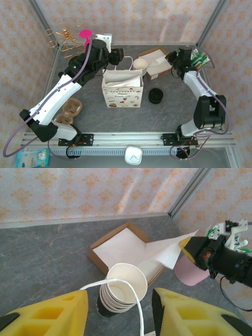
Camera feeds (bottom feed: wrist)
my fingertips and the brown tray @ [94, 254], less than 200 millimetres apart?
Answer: no
